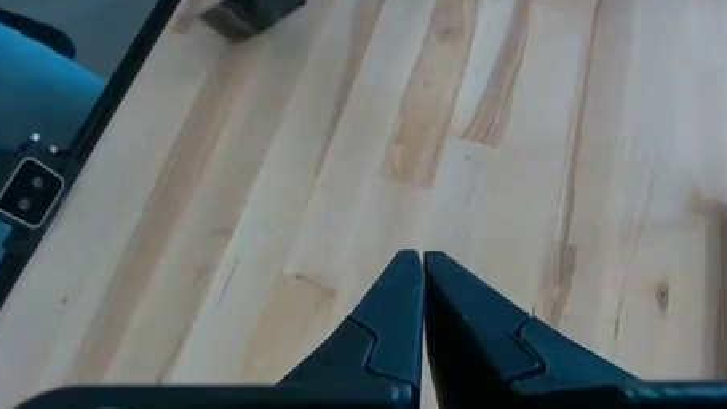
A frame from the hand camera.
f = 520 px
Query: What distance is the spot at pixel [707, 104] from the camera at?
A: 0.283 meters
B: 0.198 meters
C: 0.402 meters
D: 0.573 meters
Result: C
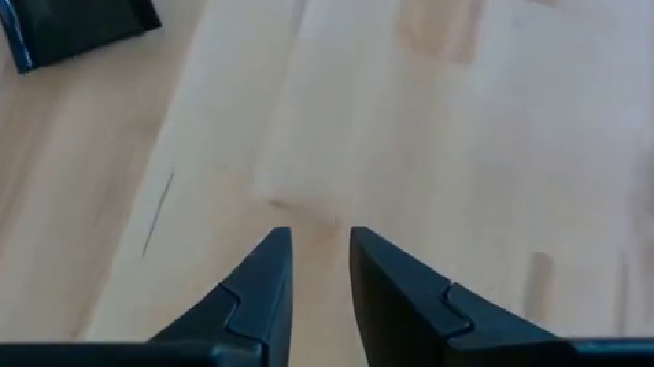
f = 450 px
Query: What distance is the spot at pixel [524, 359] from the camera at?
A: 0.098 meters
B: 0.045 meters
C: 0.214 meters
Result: B
